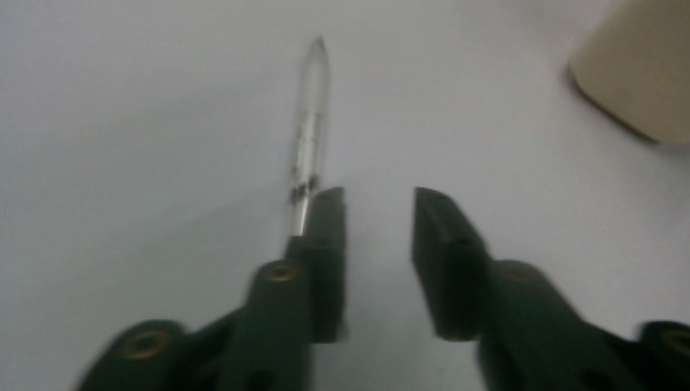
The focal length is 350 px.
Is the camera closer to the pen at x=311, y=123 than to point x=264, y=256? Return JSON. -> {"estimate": false}
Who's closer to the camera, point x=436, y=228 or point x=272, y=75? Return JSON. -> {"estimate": "point x=436, y=228"}
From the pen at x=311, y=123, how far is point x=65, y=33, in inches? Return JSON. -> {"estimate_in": 4.5}
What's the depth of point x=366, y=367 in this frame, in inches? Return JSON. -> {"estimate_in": 4.8}
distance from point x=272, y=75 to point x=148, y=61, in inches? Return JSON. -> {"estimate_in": 2.2}
